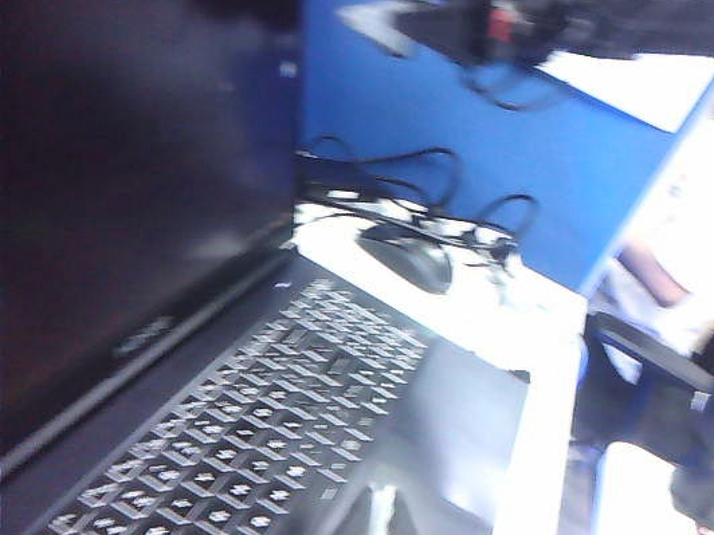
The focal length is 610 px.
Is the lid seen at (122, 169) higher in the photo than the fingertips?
Yes.

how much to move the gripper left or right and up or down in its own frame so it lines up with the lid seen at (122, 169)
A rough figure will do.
Left 15 centimetres / down 3 centimetres.

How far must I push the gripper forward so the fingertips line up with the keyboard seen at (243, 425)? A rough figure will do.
About 19 centimetres.

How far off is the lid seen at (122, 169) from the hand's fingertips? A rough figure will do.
About 27 centimetres.

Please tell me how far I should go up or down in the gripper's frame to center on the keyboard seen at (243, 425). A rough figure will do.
Down 18 centimetres.

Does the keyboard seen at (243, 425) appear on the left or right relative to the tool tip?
Left.

